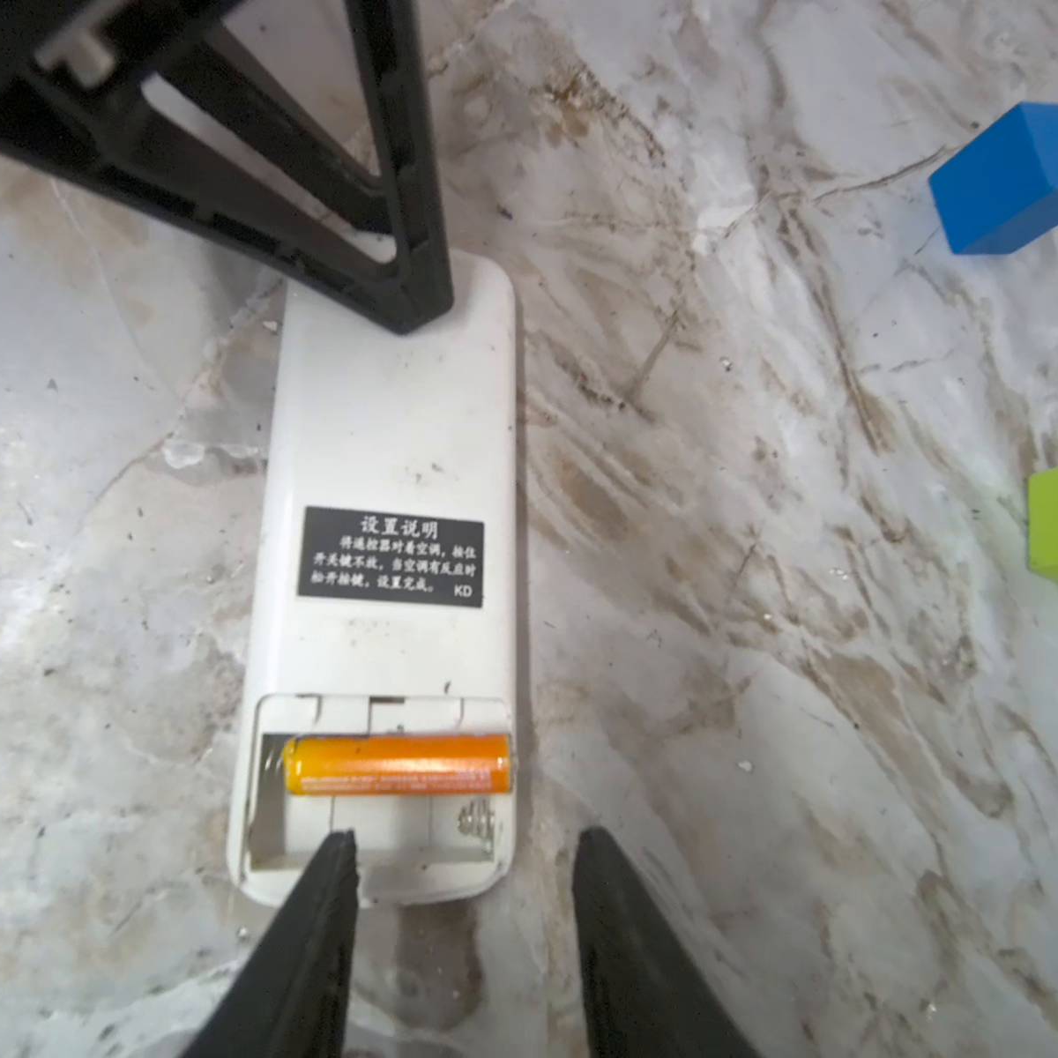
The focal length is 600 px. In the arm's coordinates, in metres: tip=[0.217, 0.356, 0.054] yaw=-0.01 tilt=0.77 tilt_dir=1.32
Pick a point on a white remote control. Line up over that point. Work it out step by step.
White remote control: at (381, 439)
Going straight down, the gripper lands at: (433, 833)
Error right in the image ≈ -0.014 m
Error up in the image ≈ 0.073 m
Image right, in the arm's axes = (cos(yaw), sin(yaw)) = (cos(-0.01), sin(-0.01)) = (1.000, -0.010)
Image up, in the arm's axes = (-sin(yaw), cos(yaw)) = (0.010, 1.000)
Move = error right × image right + error up × image up = -0.014 × (1.000, -0.010) + 0.073 × (0.010, 1.000) = (-0.013, 0.073) m
Goal = tip + move = (0.217, 0.356) + (-0.013, 0.073) = (0.204, 0.429) m
Length of the move = √((-0.013)² + 0.073²) = 0.074 m
Lined up to begin with (within 0.02 m)? 0.074 ≥ 0.02, so no
